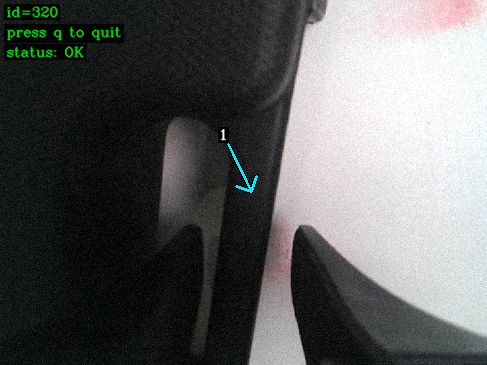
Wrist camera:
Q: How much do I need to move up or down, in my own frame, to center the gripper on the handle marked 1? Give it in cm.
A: About 3.3 cm up.
